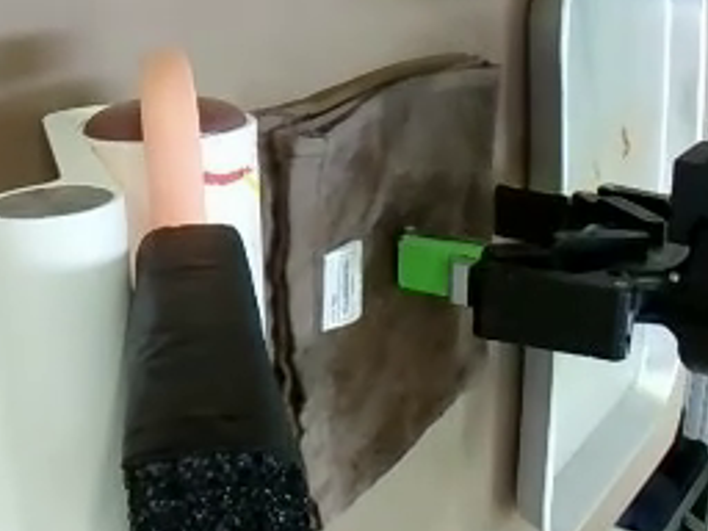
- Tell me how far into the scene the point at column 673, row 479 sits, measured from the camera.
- Depth: 229.8 centimetres.
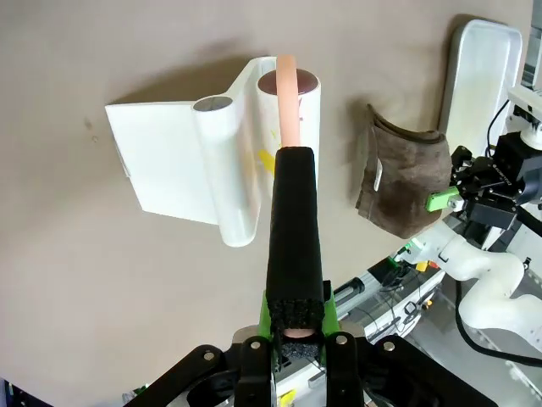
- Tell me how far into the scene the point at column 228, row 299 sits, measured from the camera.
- Depth: 41.3 centimetres.
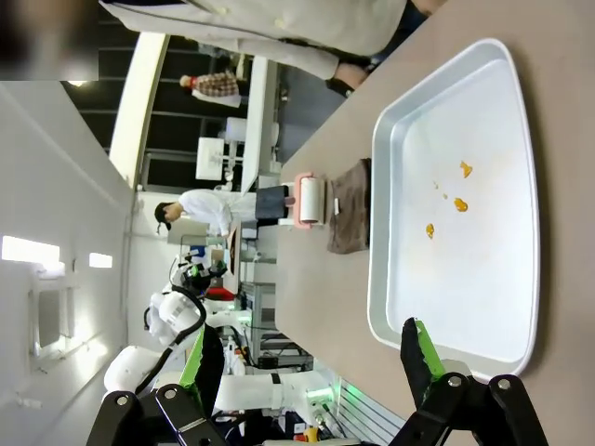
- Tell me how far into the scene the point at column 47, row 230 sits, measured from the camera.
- Depth: 251.5 centimetres.
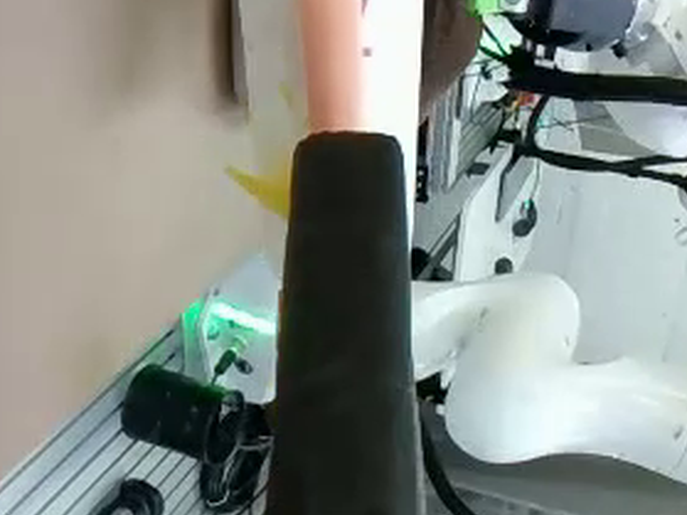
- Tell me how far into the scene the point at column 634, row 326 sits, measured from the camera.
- Depth: 377.9 centimetres.
